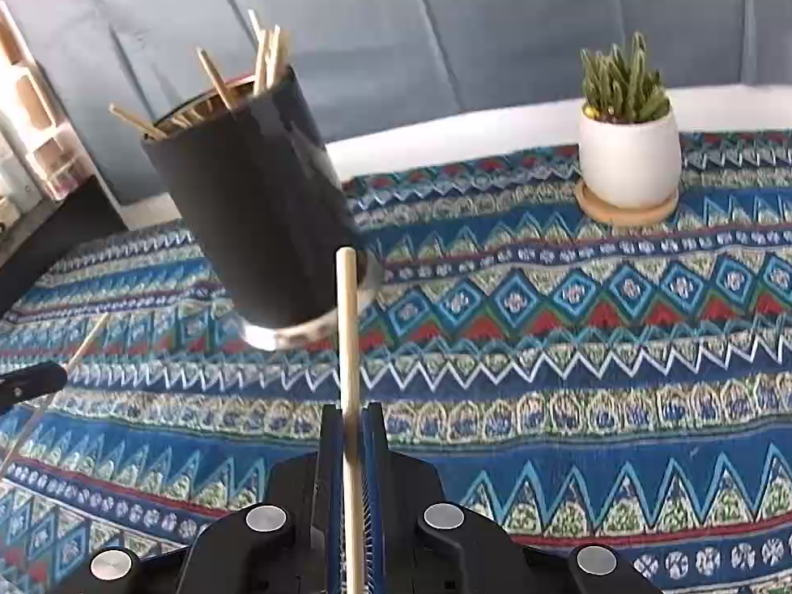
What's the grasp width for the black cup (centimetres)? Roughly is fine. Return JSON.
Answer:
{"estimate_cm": 10}
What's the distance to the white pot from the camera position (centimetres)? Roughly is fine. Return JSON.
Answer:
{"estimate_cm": 28}
